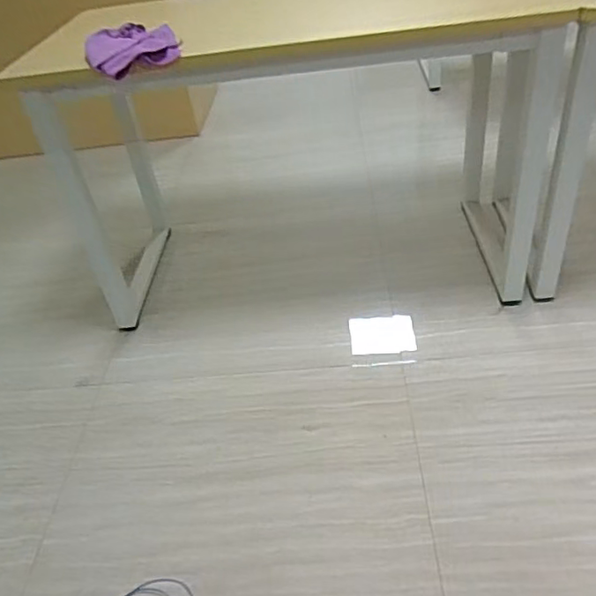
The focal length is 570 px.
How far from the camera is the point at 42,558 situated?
3.797ft

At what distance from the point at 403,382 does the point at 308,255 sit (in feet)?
2.450

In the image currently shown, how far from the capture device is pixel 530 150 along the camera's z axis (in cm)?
135.1

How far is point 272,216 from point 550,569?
4.703 ft

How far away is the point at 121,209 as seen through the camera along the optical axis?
5.897 ft

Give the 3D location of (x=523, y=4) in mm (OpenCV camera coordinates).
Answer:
(823, -1071, 2073)

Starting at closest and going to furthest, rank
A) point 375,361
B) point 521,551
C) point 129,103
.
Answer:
1. point 521,551
2. point 375,361
3. point 129,103

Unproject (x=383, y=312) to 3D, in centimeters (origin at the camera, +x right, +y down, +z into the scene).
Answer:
(26.1, 4.5, 173.7)

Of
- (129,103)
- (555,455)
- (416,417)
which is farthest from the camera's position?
(129,103)

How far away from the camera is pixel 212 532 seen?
1.192 metres

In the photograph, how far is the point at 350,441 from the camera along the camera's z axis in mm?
1303

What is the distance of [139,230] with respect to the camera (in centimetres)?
197.8

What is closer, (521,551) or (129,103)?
(521,551)

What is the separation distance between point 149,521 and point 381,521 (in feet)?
1.634

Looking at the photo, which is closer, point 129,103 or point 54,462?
point 54,462

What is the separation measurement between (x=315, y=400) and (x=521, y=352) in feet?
1.851

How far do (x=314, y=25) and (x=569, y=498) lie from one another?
5.528 ft

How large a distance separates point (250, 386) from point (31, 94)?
901mm

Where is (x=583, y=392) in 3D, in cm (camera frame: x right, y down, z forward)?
(69.9, 23.2, 139.1)

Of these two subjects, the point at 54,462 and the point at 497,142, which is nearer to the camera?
the point at 54,462

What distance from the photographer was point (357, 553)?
111.6 cm

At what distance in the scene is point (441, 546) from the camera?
3.590 feet

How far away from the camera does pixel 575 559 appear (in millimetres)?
1047
